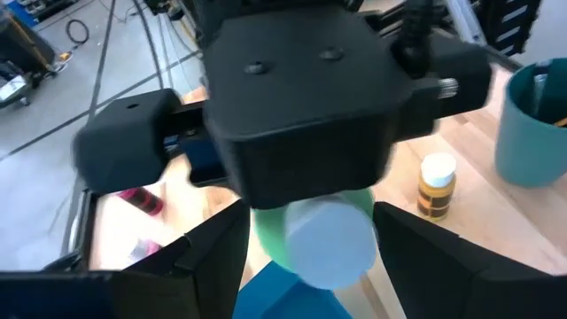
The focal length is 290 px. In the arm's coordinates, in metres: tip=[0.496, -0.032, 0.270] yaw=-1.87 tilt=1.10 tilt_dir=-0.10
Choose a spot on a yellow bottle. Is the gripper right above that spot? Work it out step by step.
Yellow bottle: at (436, 184)
Going straight down, the gripper lands at: (312, 212)
Error right in the picture: about 0.077 m
Error up in the picture: about 0.105 m
Picture right, in the arm's axes = (cos(yaw), sin(yaw)) = (cos(-1.87), sin(-1.87)) = (-0.295, -0.956)
Picture up, in the arm's axes = (-sin(yaw), cos(yaw)) = (0.956, -0.295)
Move = error right * picture right + error up * picture up = 0.077 * (-0.295, -0.956) + 0.105 * (0.956, -0.295) = (0.078, -0.105) m
Goal = tip + move = (0.496, -0.032) + (0.078, -0.105) = (0.574, -0.137) m
Distance to move = sqrt(0.078^2 + (-0.105)^2) = 0.131 m
Lined up (within 0.02 m)? 0.131 >= 0.02, so no
